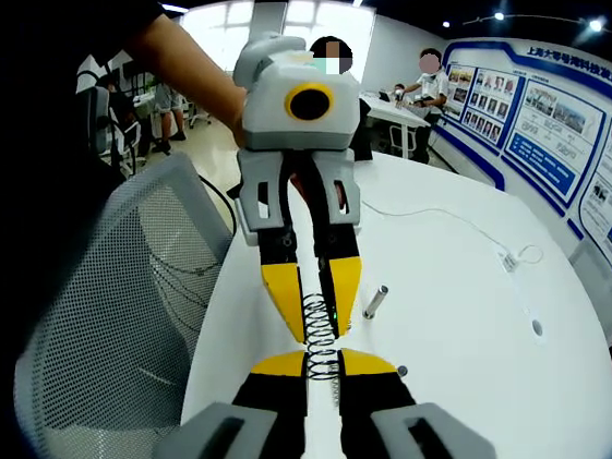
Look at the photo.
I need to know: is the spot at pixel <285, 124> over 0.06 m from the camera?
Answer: yep
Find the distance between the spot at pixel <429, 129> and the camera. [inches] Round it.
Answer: 86 in
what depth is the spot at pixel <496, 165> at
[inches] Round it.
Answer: 80 in
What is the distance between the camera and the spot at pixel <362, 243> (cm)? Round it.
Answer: 39 cm
